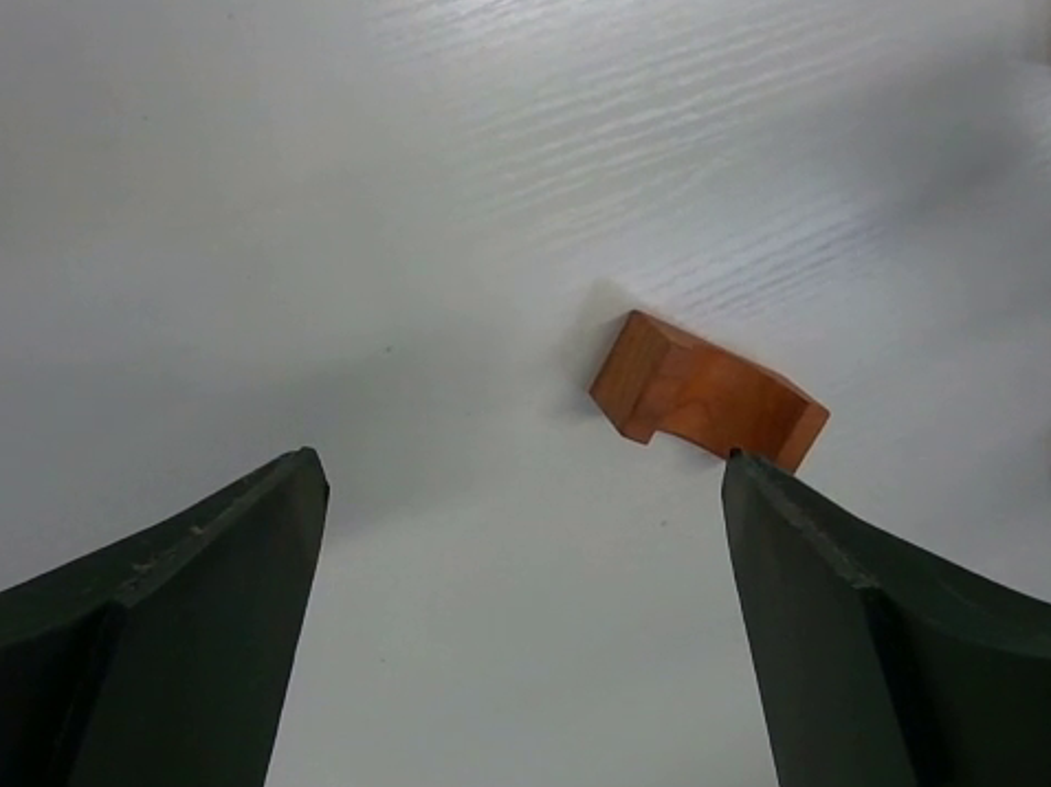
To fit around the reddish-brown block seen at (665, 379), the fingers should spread 1 in.
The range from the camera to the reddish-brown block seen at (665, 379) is 9 in.
